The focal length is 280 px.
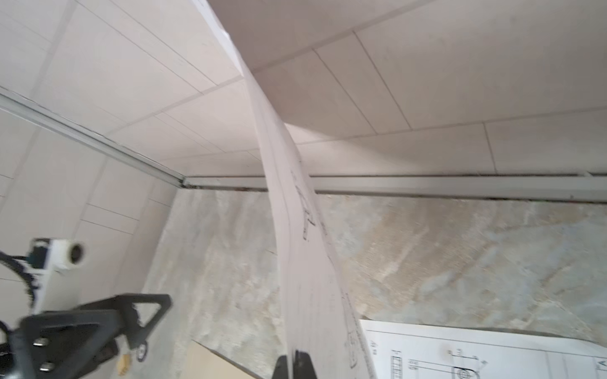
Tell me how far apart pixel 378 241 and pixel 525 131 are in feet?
0.568

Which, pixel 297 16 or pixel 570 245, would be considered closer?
pixel 297 16

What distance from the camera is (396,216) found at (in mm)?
333

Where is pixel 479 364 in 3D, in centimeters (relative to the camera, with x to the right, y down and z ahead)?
(15.0, 14.1, 23.7)

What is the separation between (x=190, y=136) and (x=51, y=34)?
0.655 feet

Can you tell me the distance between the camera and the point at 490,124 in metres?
0.215

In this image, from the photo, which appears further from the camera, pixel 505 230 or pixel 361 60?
pixel 505 230

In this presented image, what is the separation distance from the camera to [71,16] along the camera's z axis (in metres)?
0.264

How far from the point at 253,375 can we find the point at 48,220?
1.918ft

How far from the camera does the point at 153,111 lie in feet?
1.399

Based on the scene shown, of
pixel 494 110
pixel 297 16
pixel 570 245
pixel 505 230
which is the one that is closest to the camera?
pixel 297 16

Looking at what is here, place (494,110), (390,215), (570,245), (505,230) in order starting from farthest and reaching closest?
(390,215) → (505,230) → (570,245) → (494,110)

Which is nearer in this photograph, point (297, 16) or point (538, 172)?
point (297, 16)

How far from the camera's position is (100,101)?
45.3 cm

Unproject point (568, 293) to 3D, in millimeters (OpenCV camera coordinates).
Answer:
(207, 76, 222)

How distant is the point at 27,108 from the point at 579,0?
0.827 m

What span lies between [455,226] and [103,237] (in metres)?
0.773

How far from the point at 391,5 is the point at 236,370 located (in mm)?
437

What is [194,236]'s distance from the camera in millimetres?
598

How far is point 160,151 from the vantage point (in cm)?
62.8

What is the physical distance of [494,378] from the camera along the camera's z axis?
0.749ft

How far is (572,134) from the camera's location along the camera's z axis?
205mm

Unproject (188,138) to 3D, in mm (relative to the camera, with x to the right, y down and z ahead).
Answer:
(-199, -80, 485)
